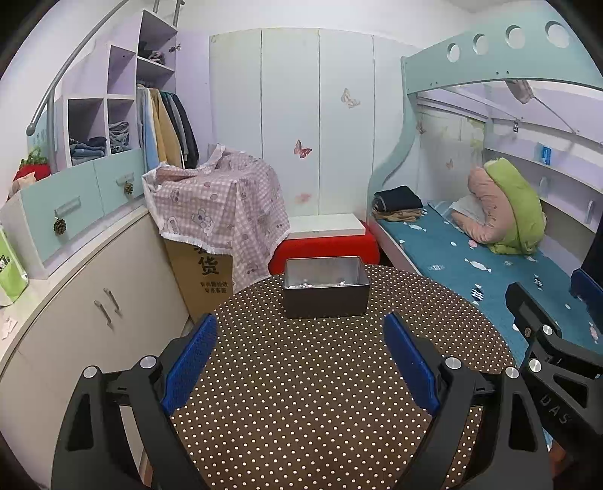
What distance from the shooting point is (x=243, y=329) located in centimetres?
38.4

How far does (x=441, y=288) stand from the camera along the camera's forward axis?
447 mm

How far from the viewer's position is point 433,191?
1714mm

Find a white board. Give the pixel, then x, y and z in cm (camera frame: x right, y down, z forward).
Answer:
[325,225], at (15.5, -18.5, 159.0)

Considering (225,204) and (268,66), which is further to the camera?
(268,66)

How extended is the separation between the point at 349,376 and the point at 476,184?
1.62 metres

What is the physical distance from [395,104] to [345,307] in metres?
1.68

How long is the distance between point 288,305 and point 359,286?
123mm

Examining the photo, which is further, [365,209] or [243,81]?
[365,209]

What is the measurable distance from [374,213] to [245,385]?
155.2 cm

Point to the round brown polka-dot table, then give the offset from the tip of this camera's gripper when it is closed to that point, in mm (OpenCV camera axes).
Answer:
[320, 377], offset (26, 141, 166)

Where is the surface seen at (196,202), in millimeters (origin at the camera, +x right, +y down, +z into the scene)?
(-457, -216, 914)

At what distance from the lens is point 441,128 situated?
1.45m

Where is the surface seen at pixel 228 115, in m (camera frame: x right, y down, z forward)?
(-0.522, -0.965, 1.374)

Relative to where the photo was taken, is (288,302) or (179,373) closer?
(179,373)

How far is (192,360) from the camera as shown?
7.9 cm

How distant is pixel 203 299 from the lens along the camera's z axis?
1196 millimetres

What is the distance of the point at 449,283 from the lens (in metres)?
0.91

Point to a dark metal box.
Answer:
(325,287)

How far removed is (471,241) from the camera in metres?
1.25

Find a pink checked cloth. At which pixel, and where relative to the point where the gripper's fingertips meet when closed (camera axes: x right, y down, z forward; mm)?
(219, 203), offset (-344, -238, 777)
